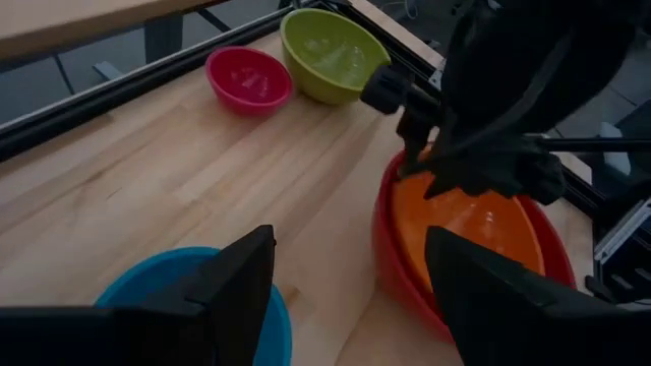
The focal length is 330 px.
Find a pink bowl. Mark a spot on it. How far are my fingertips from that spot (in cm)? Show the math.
Where the fingertips would meet: pixel (358, 243), depth: about 11.0 cm
Pink bowl: pixel (249, 79), depth: about 48.7 cm
Forward = object depth - fingertip depth = 48.7 - 11.0 = 37.7 cm
Right of the fingertips: about -12.6 cm
Down from the fingertips: about -17.7 cm
Total distance = sqrt(forward^2 + right^2 + down^2) = sqrt(37.7^2 + (-12.6)^2 + (-17.7)^2) = 43.5 cm
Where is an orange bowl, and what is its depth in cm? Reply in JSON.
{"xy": [486, 219], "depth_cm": 44.6}
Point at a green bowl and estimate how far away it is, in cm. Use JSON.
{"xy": [333, 52], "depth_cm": 58.3}
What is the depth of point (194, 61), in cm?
48.4
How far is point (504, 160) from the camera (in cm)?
23.8
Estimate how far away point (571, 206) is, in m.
0.663
